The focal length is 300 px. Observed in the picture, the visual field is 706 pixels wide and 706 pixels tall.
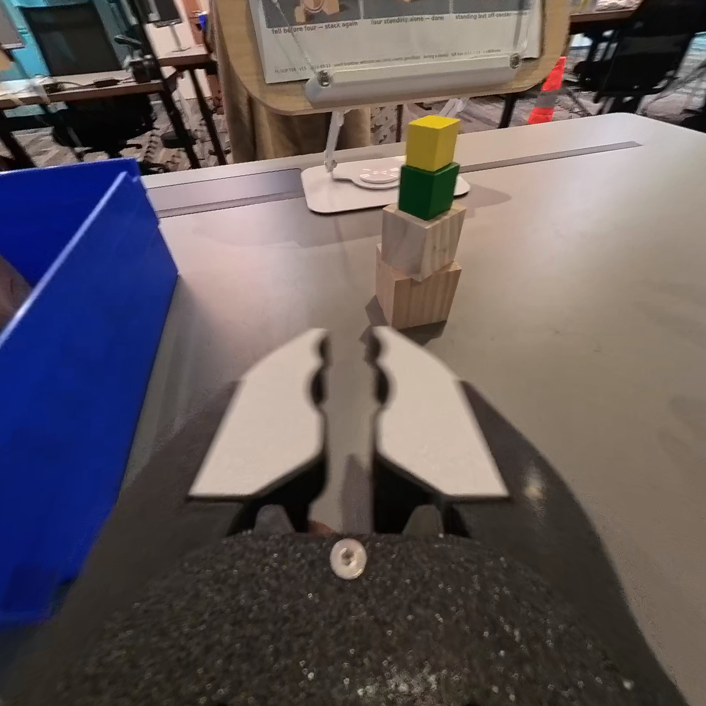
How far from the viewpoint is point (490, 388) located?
20.6 centimetres

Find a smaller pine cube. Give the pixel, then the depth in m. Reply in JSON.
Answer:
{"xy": [419, 244], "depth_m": 0.187}

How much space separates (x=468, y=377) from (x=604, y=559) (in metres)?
0.166

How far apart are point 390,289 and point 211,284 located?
191mm

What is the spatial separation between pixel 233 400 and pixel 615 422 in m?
0.224

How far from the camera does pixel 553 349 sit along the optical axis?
22.4cm

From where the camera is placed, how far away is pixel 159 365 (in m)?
0.236

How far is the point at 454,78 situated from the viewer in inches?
11.34

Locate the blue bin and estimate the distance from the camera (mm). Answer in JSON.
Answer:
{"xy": [75, 305], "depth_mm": 148}

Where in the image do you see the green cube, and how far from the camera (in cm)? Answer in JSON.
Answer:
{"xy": [426, 191], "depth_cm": 17.1}

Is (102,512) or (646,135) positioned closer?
(102,512)

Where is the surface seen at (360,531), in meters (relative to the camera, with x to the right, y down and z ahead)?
(0.004, 0.093, 0.155)

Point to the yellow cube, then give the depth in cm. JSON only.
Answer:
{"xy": [430, 143], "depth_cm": 15.7}

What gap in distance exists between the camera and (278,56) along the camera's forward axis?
266 millimetres

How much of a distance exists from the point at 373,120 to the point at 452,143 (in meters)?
2.349

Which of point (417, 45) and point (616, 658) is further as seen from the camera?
point (417, 45)

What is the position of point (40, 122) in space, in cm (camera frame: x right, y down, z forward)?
(-179.0, -131.8, 169.5)

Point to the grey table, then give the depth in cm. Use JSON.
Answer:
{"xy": [573, 343], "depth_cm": 22.7}

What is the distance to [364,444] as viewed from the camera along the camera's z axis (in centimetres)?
18.5

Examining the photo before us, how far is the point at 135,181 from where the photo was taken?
23.2cm

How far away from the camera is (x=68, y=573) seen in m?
0.128

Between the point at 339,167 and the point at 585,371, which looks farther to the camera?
the point at 339,167
